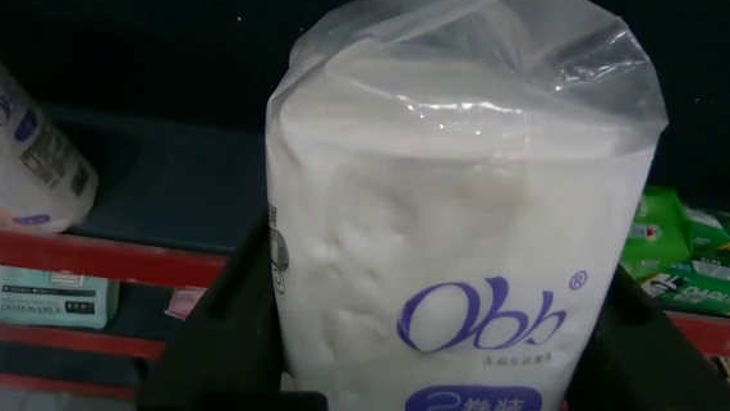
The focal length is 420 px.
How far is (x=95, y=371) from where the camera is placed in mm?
1128

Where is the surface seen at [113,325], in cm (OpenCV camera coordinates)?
(-43.7, 20.9, 73.0)

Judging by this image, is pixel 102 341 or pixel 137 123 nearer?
pixel 137 123

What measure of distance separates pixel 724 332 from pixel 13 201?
61.8 centimetres

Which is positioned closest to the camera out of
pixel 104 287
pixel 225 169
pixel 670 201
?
pixel 670 201

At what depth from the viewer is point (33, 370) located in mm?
1143

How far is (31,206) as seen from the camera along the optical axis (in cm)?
32.7

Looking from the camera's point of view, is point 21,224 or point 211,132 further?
point 211,132

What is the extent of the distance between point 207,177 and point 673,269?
434 mm

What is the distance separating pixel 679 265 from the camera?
353 millimetres

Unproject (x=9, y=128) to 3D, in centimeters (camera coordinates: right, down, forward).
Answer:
(-23.1, -5.0, 27.6)

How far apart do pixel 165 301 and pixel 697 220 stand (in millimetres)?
786

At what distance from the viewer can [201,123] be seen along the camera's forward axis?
1.480 ft

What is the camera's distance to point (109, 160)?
41.3 cm

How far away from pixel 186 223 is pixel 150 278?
0.06 meters

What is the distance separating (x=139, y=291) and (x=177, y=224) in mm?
460

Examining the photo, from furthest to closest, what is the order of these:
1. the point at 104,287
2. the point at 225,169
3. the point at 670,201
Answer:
the point at 104,287
the point at 225,169
the point at 670,201

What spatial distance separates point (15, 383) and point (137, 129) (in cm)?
116.8

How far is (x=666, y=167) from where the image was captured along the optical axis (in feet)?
1.67

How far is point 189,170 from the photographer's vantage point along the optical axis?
41.4 cm

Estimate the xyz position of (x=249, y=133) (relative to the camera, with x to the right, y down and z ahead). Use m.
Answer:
(-0.122, -0.076, 0.447)

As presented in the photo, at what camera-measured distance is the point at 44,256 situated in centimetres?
36.8

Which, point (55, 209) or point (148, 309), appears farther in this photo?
point (148, 309)
